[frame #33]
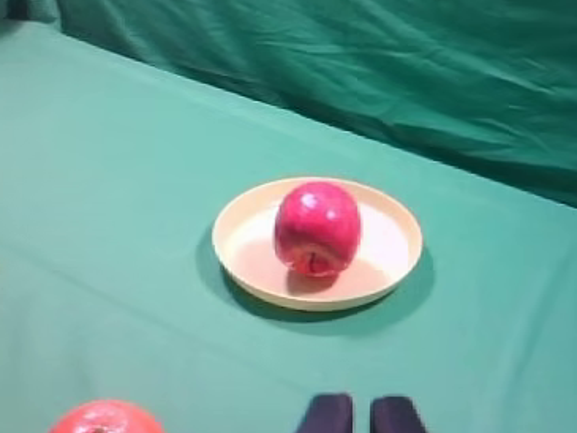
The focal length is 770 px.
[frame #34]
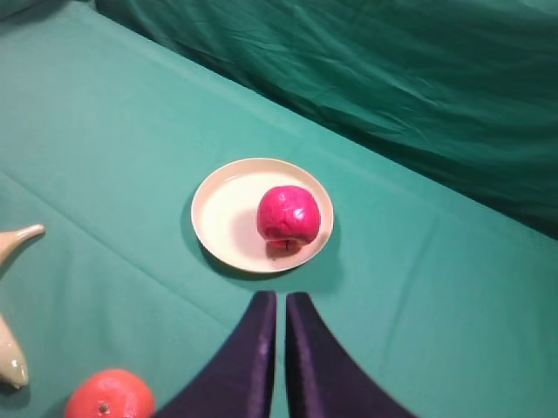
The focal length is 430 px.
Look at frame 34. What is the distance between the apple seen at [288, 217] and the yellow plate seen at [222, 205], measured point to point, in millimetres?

124

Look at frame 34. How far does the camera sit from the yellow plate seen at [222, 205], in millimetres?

566

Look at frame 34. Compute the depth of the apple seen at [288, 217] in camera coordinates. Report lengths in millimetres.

476

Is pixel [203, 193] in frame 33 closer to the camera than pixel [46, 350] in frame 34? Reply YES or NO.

NO.

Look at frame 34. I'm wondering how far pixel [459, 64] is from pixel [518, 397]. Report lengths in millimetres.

386

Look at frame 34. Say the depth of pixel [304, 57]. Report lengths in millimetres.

633

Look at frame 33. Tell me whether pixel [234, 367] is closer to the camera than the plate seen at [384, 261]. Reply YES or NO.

YES.

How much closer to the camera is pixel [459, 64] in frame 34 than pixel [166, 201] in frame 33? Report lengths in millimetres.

231

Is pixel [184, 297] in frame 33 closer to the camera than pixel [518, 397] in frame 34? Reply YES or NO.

NO.

